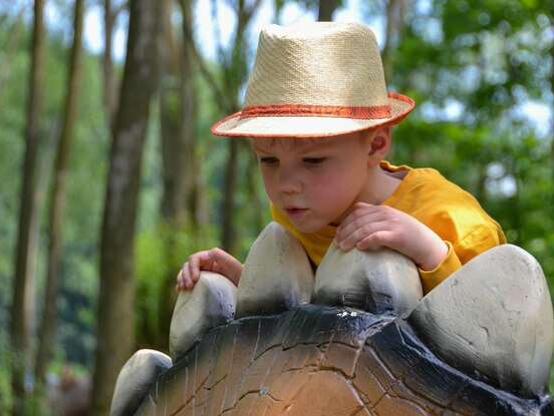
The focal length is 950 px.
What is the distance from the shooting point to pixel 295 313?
1.67 meters

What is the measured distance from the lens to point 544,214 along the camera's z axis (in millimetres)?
9143

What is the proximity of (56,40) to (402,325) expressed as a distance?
20.4 metres

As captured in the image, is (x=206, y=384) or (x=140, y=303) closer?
(x=206, y=384)

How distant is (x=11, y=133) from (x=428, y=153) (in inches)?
560

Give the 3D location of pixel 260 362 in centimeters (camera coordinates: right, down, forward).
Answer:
(-3, 27, 168)

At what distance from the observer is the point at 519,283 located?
139 centimetres

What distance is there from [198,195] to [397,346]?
40.3 feet

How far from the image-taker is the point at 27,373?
37.0 ft

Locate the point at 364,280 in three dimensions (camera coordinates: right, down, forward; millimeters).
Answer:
(145, 121, 1576)

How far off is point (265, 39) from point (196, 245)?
8334 mm

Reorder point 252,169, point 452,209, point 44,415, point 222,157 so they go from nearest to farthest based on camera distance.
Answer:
point 452,209 → point 44,415 → point 252,169 → point 222,157

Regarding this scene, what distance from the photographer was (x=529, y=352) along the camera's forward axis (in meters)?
1.38

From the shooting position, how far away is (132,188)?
5970 mm

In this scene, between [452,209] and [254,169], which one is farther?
[254,169]

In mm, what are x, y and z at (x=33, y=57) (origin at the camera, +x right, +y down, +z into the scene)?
(-2958, -1827, 11539)

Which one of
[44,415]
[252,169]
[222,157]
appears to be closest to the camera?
[44,415]

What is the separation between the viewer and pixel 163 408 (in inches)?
75.9

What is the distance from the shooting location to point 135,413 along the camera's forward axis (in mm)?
2045

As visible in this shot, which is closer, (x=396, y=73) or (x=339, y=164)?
(x=339, y=164)

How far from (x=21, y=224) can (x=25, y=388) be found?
81.8 inches

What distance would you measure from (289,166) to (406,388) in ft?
1.73

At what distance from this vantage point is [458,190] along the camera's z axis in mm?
1903
